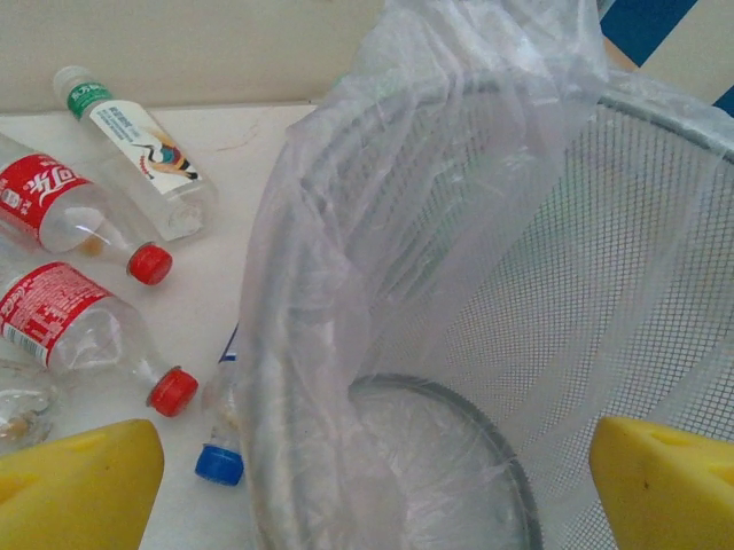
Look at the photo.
<question>Camera distance of the surface at <413, 229> in cm? Reply in plain English.</question>
<answer>Somewhere near 21.5 centimeters.</answer>
<question>Tell me how far into the scene the surface at <73, 260> sits, measured from the camera. I need it in cm. Reply in plain English.</question>
<answer>Somewhere near 36.7 centimeters.</answer>
<question>How much farther off is the surface at <76, 243> than the surface at <421, 61> in cm? Reply in plain English.</question>
<answer>The surface at <76, 243> sits 19.1 centimeters further back.</answer>
<question>please estimate depth for the surface at <28, 57>
I need it in cm. Reply in plain English.</question>
<answer>It's 42.3 centimeters away.</answer>
<question>Need to know if the surface at <669, 402> is further from the camera than the surface at <599, 432>.</question>
<answer>Yep</answer>
